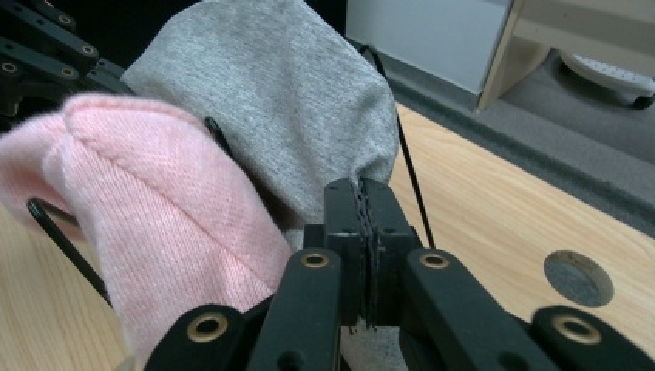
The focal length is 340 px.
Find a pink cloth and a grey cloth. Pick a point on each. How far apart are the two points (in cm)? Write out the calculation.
Pink cloth: pixel (124, 161), depth: about 10.1 cm
Grey cloth: pixel (246, 61), depth: about 15.6 cm
Difference across the image: about 5.6 cm
Depth difference = 15.6 - 10.1 = 5.5 cm
Total distance = sqrt(difference across the image^2 + depth difference^2) = sqrt(5.6^2 + 5.5^2) = 7.8 cm
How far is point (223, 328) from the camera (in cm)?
5.5
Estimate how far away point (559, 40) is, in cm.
106.3
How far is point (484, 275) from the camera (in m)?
0.27
